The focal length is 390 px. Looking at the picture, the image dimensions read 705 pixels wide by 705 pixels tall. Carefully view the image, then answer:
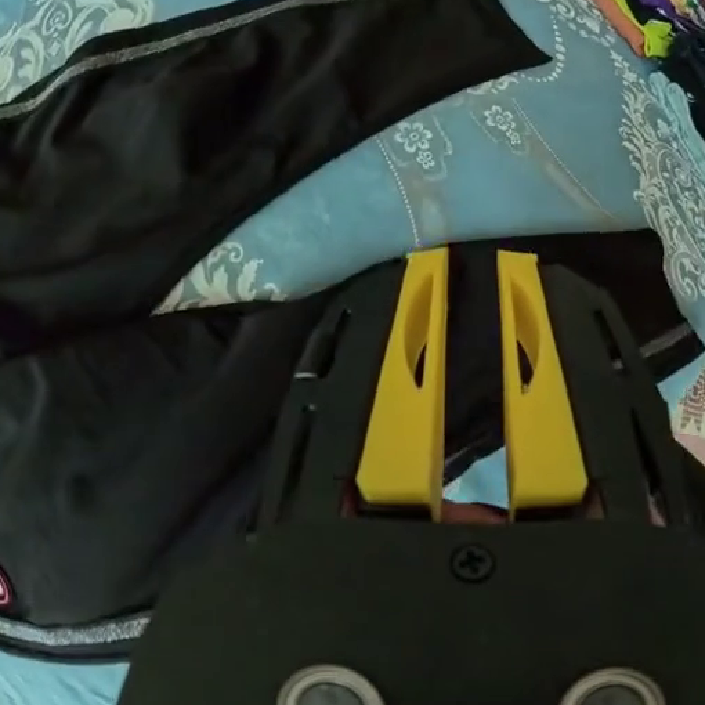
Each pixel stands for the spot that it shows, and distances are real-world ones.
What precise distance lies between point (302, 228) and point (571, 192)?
240 millimetres

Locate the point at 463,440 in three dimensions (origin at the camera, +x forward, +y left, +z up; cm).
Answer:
(25.2, -7.1, -6.0)

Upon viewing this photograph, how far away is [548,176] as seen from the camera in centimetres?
28.8

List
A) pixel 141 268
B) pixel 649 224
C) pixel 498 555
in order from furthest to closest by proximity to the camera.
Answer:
pixel 649 224 → pixel 141 268 → pixel 498 555

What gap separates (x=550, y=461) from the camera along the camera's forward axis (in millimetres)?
65

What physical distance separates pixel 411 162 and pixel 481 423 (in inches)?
7.84

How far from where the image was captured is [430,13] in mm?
283

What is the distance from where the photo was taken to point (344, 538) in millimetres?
60

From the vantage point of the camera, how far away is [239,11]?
0.258 m

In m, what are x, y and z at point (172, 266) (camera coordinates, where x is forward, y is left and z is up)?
(0.241, 0.118, 0.049)

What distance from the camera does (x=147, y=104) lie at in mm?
240

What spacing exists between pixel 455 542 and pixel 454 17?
1.429 ft

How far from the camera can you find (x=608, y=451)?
0.062 meters

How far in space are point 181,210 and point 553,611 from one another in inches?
10.76

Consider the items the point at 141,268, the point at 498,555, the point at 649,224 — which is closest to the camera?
the point at 498,555

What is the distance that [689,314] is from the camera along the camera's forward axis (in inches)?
11.48

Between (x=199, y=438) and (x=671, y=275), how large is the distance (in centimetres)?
43.2

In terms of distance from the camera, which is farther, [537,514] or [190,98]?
[190,98]

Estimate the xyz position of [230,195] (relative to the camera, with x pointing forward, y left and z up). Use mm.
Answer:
(247, 86, 99)

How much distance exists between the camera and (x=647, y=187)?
306 millimetres

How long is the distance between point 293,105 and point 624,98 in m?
0.387
